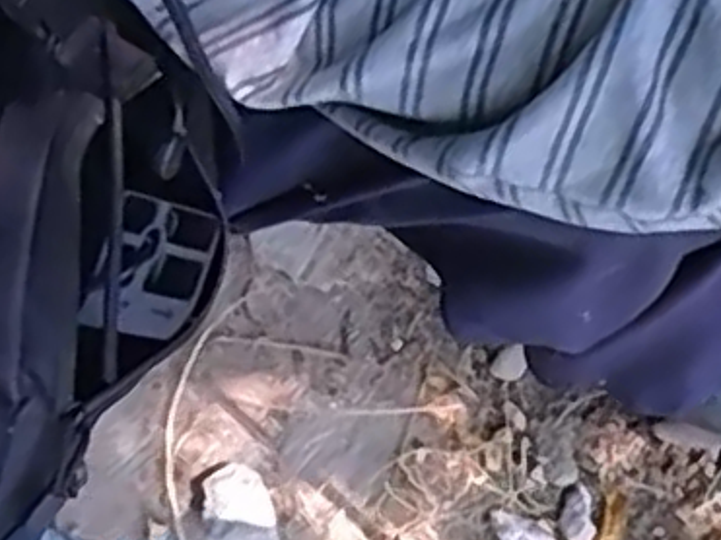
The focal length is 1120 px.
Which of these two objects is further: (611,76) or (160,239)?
(160,239)

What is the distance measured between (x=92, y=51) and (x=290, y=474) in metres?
0.56

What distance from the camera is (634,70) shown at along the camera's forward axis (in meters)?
0.33

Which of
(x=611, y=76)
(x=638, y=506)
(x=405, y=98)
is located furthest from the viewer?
(x=638, y=506)

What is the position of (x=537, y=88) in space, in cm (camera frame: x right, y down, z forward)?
(5.7, -5.8, 35.8)

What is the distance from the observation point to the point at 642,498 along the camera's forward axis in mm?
913

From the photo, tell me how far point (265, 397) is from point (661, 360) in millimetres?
370

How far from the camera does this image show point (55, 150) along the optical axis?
0.43 meters

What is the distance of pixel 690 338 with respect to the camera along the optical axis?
652 millimetres

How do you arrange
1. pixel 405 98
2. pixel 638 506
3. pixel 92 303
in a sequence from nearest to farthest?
pixel 405 98 < pixel 92 303 < pixel 638 506

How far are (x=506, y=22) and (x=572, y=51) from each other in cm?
2.3

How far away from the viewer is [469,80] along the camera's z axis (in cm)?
37.0

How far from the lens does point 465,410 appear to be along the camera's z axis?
0.94 m

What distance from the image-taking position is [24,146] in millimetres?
442

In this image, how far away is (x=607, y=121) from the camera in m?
0.35

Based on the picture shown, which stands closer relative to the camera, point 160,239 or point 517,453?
point 160,239

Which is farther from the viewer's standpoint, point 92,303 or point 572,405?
point 572,405

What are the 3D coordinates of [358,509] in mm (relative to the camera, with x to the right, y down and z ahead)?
(-2, 198, 929)

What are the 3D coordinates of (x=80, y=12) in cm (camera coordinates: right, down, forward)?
(-10.3, -9.5, 41.2)

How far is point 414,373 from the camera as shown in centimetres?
94.7

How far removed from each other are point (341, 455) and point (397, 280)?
0.506ft

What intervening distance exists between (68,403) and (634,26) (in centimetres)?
27.1

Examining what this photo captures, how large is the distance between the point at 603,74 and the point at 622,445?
0.64m
